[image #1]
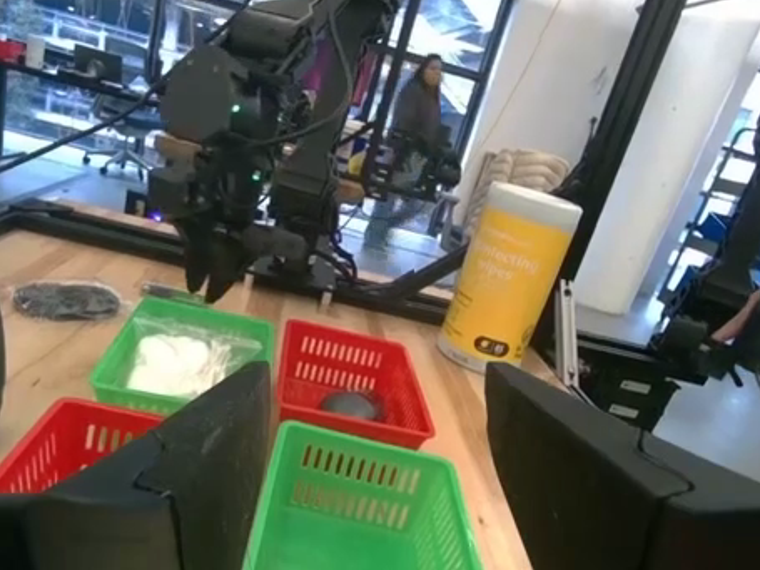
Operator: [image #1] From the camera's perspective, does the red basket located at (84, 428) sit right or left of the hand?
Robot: left
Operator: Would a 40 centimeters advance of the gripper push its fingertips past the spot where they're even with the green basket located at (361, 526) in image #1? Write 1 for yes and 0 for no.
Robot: 1
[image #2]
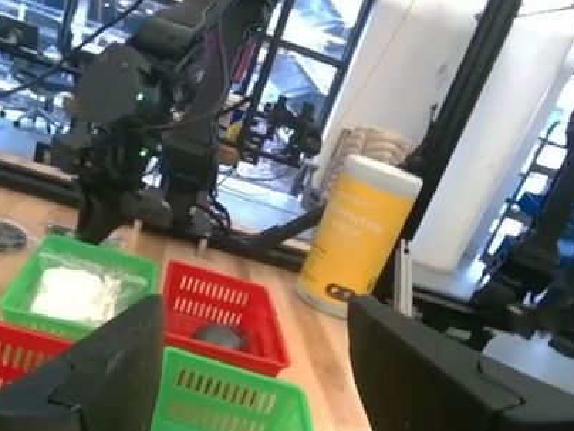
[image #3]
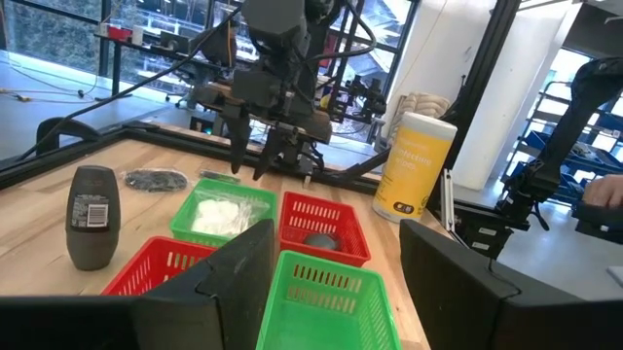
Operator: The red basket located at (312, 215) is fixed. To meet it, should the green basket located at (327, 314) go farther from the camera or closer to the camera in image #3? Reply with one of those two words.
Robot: farther
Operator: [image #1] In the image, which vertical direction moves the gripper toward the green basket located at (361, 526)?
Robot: down
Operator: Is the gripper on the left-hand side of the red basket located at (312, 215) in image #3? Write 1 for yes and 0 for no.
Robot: 0
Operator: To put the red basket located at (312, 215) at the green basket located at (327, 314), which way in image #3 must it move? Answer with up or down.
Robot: down
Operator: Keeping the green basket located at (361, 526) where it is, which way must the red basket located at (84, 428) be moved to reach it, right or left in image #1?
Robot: right
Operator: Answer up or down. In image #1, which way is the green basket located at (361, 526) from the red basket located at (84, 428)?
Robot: down
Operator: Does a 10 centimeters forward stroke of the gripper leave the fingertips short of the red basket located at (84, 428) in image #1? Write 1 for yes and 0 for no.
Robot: 1
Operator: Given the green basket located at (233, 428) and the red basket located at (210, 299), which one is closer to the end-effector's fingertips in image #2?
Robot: the green basket
